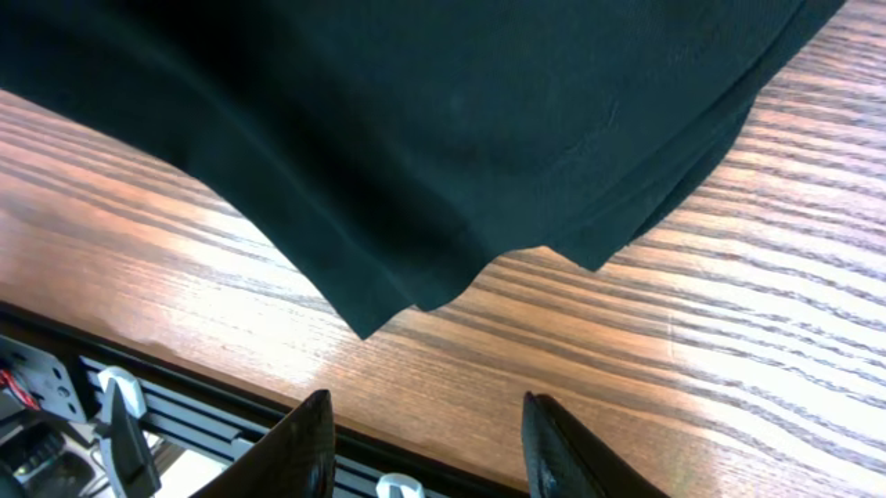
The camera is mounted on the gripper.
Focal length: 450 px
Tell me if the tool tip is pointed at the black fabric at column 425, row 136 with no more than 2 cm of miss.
No
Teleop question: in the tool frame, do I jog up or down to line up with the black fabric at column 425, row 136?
Move the gripper up.
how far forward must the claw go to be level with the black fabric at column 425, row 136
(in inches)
About 4.0 in along the axis.
